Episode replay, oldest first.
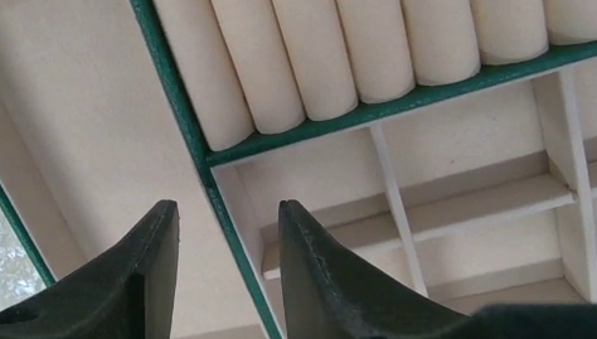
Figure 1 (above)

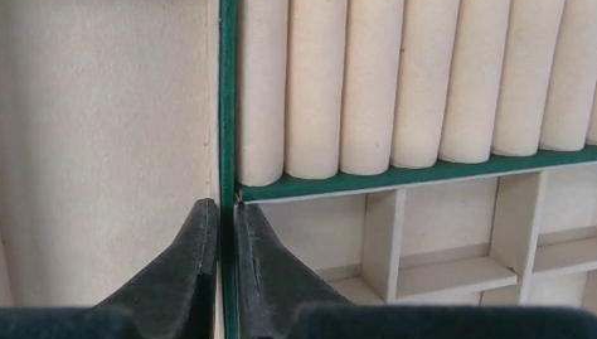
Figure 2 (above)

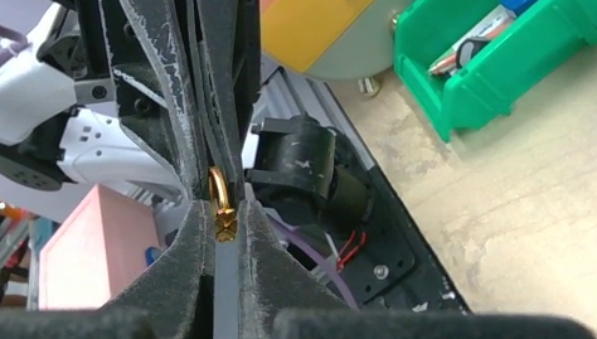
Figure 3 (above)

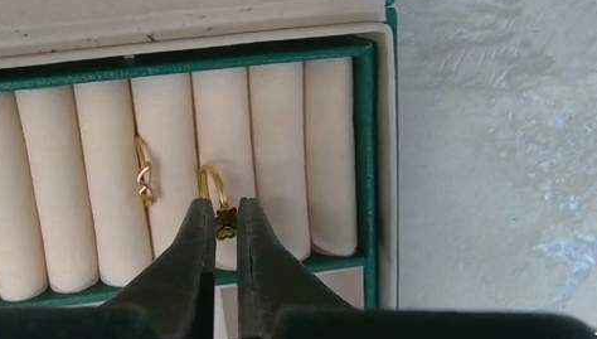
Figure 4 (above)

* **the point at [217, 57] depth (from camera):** 146mm
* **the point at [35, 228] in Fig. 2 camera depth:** 146mm
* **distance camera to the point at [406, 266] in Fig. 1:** 188mm
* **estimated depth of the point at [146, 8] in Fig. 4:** 137mm
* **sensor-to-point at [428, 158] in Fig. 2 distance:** 151mm
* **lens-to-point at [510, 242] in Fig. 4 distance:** 255mm
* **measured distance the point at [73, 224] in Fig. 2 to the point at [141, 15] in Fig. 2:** 62mm
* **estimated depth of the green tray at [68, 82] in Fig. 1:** 165mm
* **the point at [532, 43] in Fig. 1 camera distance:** 144mm
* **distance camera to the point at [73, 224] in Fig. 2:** 149mm
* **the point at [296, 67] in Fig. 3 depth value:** 590mm
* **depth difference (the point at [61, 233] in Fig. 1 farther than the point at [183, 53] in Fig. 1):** 41mm
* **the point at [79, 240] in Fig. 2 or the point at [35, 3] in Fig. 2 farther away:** the point at [79, 240] in Fig. 2
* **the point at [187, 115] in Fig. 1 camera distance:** 148mm
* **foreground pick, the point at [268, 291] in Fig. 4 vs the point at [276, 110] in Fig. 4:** the point at [268, 291] in Fig. 4
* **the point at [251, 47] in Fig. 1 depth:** 143mm
